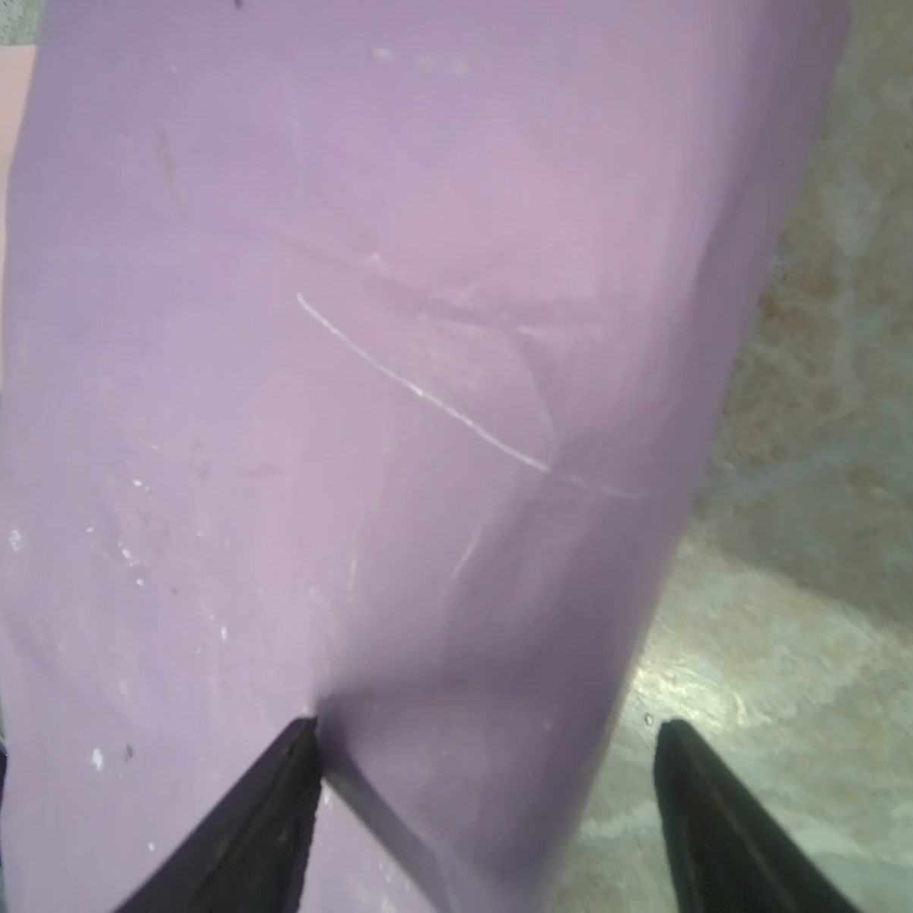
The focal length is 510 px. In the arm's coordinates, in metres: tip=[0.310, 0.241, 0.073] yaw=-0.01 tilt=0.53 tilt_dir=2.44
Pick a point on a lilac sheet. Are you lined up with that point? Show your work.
Lilac sheet: pixel (389, 258)
Where the gripper would land: (573, 612)
Offset right in the image ≈ -0.006 m
Offset up in the image ≈ 0.079 m
Image right, in the arm's axes = (cos(yaw), sin(yaw)) = (cos(-0.01), sin(-0.01)) = (1.000, -0.010)
Image up, in the arm's axes = (-sin(yaw), cos(yaw)) = (0.010, 1.000)
Move = offset right × image right + offset up × image up = -0.006 × (1.000, -0.010) + 0.079 × (0.010, 1.000) = (-0.005, 0.079) m
Goal = tip + move = (0.310, 0.241) + (-0.005, 0.079) = (0.305, 0.320) m
Length of the move = √((-0.005)² + 0.079²) = 0.079 m
Lined up (within 0.02 m)? 0.079 ≥ 0.02, so no
